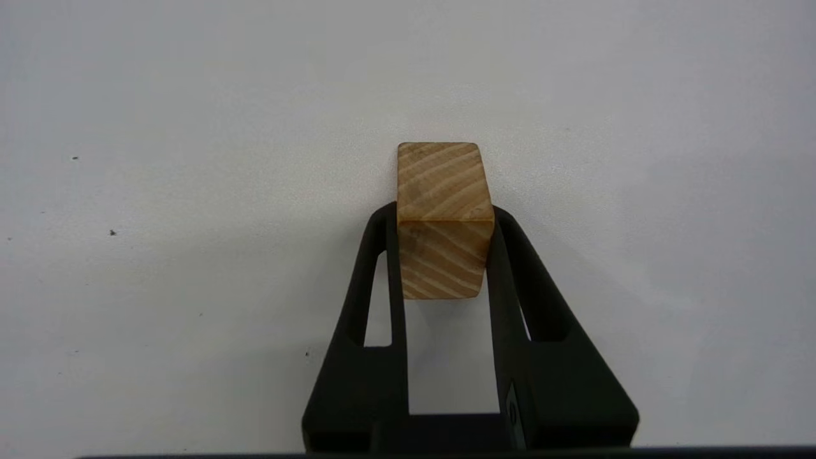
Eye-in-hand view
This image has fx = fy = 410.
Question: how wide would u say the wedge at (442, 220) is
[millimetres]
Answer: 24 millimetres

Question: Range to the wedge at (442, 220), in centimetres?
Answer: 10.1 centimetres

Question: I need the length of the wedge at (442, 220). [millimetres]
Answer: 47 millimetres

